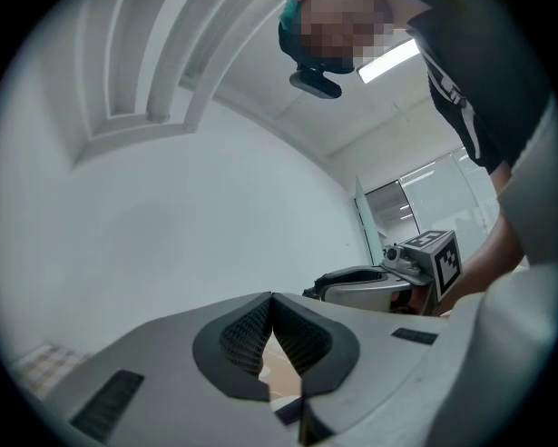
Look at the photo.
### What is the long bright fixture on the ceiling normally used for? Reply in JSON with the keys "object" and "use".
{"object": "ceiling light", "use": "lighting the room"}

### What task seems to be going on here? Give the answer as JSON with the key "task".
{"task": "a person is operating hand-held grippers, probably to record a manipulation demonstration"}

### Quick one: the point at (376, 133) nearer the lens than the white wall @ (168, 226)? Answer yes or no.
No.

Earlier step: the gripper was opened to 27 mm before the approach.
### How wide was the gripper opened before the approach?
27 mm

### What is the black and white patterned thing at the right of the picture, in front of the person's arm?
It is a box-like block with square black and white fiducial markers, mounted on a hand-held device.

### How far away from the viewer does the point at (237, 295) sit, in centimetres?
59 centimetres.

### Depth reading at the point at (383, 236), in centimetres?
229 centimetres.

